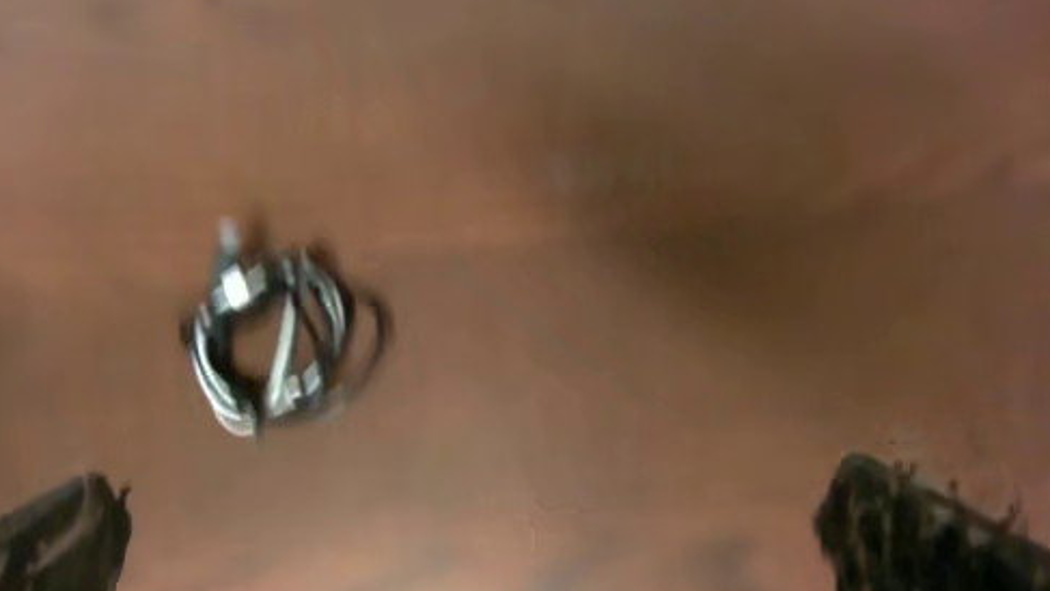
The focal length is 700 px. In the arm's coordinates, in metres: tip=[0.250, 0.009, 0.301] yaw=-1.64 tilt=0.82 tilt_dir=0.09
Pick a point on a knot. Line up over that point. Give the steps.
Knot: at (279, 344)
Where the gripper would land: (551, 551)
Offset right in the image ≈ -0.168 m
Offset up in the image ≈ 0.123 m
Image right, in the arm's axes = (cos(yaw), sin(yaw)) = (cos(-1.64), sin(-1.64)) = (-0.069, -0.998)
Image up, in the arm's axes = (-sin(yaw), cos(yaw)) = (0.998, -0.069)
Move = offset right × image right + offset up × image up = -0.168 × (-0.069, -0.998) + 0.123 × (0.998, -0.069) = (0.134, 0.159) m
New position = tip + move = (0.250, 0.009) + (0.134, 0.159) = (0.384, 0.168) m
Distance to move = √(0.134² + 0.159²) = 0.208 m
Lined up already (within 0.02 m)? 0.208 ≥ 0.02, so no
